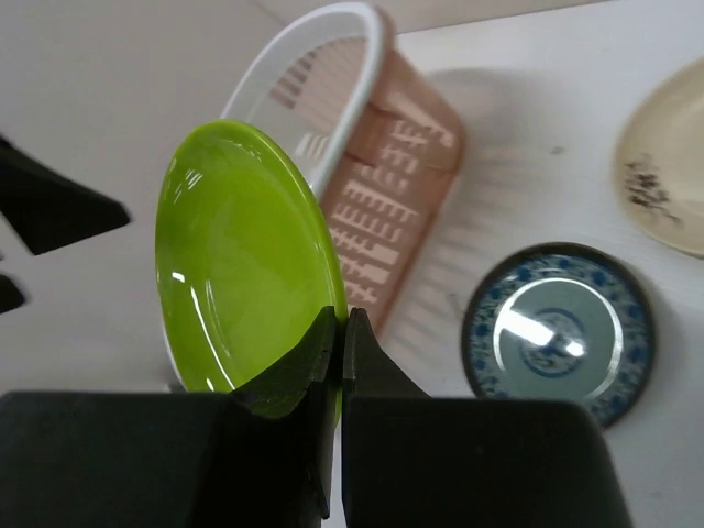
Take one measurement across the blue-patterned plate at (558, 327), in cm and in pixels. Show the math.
Actual size ~ 14.4 cm
Edge pixels: (468, 306), (654, 350)
Size in the image = sqrt((654 - 468)**2 + (350 - 306)**2) = 191 px
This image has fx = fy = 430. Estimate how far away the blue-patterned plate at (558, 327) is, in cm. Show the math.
Distance = focal length * actual size / size in the image = 430 * 14.4 / 191 = 32.4 cm
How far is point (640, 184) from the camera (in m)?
0.314
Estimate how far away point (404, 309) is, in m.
0.463
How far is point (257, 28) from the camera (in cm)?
77.0
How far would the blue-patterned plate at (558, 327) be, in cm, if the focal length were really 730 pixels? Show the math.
Distance = focal length * actual size / size in the image = 730 * 14.4 / 191 = 55.0 cm
